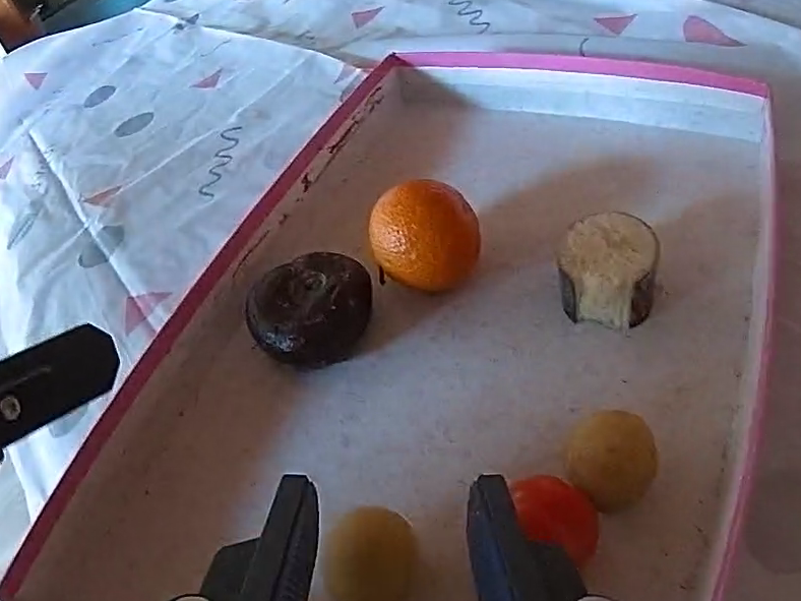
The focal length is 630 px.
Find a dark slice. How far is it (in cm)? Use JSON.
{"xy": [305, 307], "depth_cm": 20.6}
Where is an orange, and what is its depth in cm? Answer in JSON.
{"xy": [424, 225], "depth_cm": 20.1}
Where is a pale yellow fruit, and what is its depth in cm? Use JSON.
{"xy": [610, 463], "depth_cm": 14.7}
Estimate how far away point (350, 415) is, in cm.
20.2
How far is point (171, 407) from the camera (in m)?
0.216
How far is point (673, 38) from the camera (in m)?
0.281
